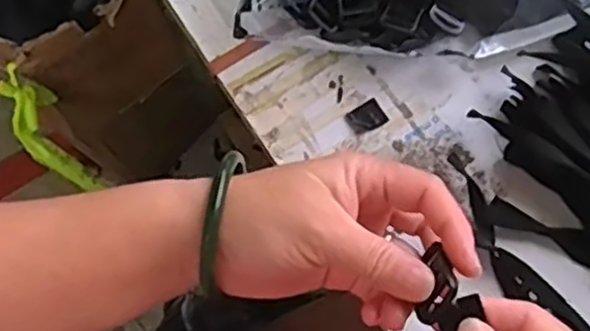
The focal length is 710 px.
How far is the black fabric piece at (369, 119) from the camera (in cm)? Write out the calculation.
Edge pixels: (349, 128), (381, 108)
Actual size ≈ 2.5 cm
Apparent size = √((381 - 349)² + (128 - 108)²) = 38 px
Depth = focal length · actual size / apparent size = 710 · 2.5 / 38 = 46.7 cm
